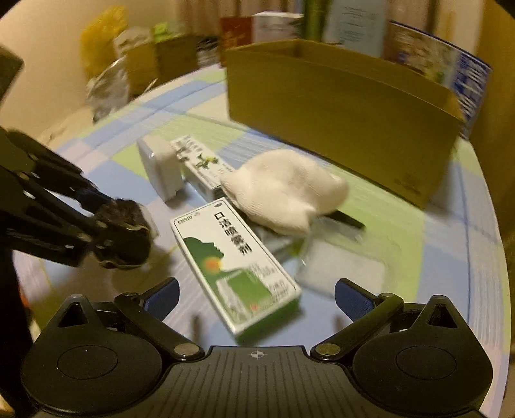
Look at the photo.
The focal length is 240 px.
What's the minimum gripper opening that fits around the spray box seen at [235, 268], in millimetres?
approx. 56 millimetres
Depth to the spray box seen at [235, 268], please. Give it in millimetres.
approx. 173 millimetres
